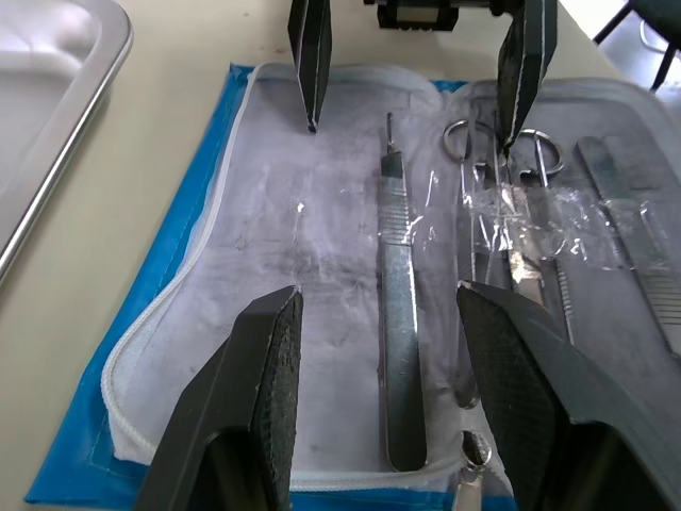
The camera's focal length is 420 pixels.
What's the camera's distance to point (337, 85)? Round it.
18 cm
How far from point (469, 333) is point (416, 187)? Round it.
7 cm
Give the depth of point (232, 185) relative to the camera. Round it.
15 cm
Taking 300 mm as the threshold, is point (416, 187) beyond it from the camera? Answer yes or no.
No
